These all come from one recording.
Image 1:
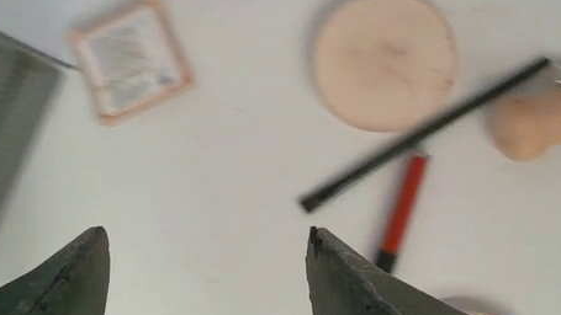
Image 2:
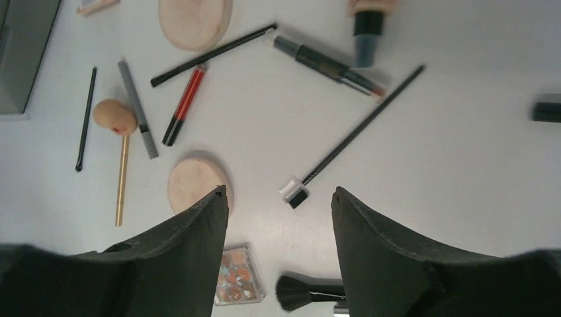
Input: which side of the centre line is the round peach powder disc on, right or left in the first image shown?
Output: Right.
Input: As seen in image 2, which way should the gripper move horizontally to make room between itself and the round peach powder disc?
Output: Right.
